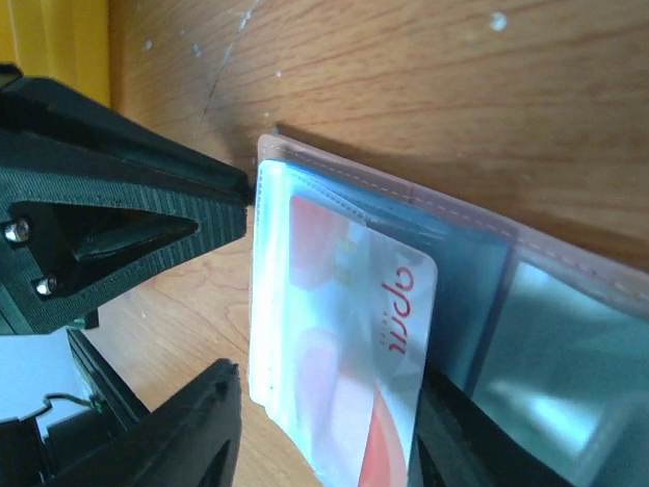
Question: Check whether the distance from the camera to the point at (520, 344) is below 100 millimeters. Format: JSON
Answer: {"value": true}

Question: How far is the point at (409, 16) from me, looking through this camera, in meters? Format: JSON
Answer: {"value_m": 0.086}

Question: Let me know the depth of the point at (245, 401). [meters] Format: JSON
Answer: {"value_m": 0.193}

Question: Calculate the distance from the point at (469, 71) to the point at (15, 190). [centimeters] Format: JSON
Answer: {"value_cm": 11.1}

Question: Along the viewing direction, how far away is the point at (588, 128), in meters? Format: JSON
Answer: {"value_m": 0.067}

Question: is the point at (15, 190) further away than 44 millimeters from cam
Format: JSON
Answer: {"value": true}

